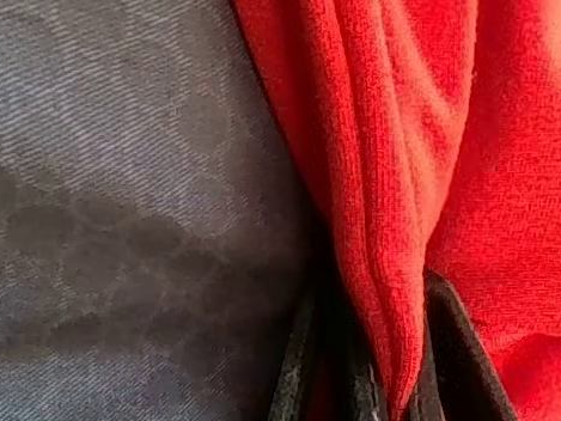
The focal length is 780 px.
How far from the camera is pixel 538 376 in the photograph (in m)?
0.12

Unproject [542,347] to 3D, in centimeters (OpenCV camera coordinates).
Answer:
(4.2, 2.2, 12.3)

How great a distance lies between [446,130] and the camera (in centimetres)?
10.1

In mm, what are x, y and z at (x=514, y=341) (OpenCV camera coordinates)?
(36, 20, 118)

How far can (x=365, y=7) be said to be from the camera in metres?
0.09

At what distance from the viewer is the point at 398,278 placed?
0.09m

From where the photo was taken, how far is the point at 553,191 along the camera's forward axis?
0.353 ft

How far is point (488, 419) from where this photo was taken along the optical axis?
93 millimetres

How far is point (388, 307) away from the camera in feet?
0.30

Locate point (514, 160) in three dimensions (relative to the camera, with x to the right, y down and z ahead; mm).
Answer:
(32, -7, 105)

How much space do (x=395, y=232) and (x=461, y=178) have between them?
0.02 metres

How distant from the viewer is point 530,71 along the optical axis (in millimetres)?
104

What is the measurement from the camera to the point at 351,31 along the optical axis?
89 millimetres
